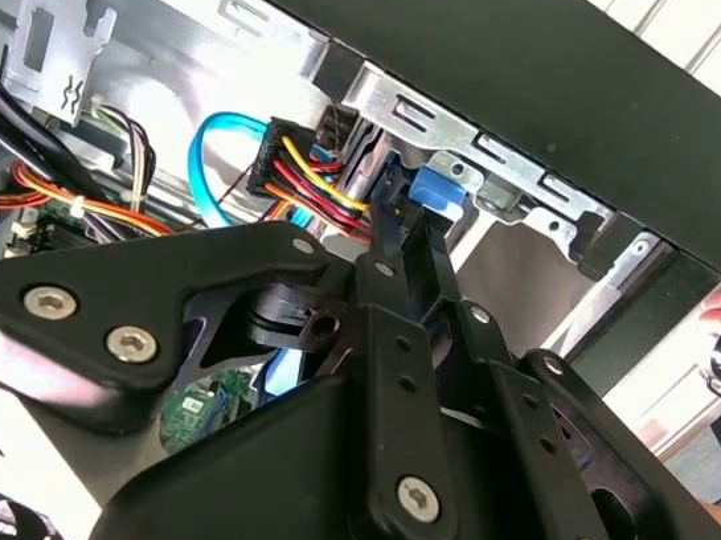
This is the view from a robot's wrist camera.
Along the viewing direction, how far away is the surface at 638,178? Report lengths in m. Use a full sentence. The surface at 638,178 lies at roughly 0.137 meters from the camera.
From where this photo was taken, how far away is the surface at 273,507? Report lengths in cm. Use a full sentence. The distance between the lens and the surface at 273,507 is 6.3 centimeters.
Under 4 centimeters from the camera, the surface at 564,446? no
